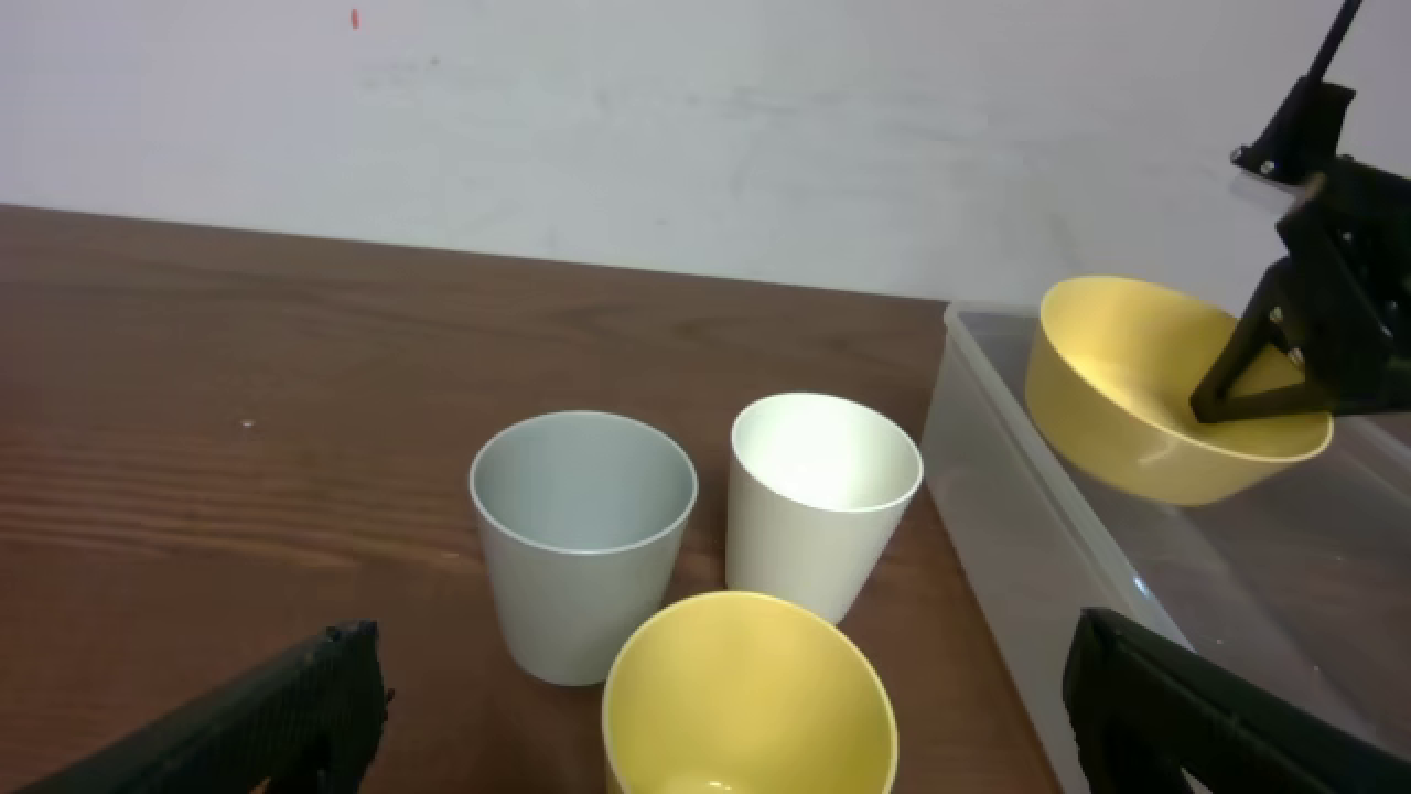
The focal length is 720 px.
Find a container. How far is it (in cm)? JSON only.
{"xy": [1266, 574], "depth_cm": 37.8}
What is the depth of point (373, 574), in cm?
30.5
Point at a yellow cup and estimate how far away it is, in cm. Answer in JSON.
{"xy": [1129, 340], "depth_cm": 35.7}
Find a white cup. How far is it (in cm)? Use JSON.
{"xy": [825, 466], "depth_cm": 32.2}
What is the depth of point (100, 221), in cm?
55.0
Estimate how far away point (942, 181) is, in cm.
56.8
